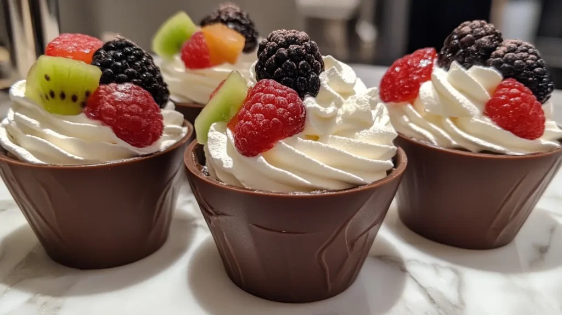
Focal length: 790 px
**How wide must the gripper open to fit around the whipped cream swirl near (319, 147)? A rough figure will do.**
around 0.06 m

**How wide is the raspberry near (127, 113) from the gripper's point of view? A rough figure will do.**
around 0.02 m

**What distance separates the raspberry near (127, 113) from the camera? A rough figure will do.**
around 0.26 m

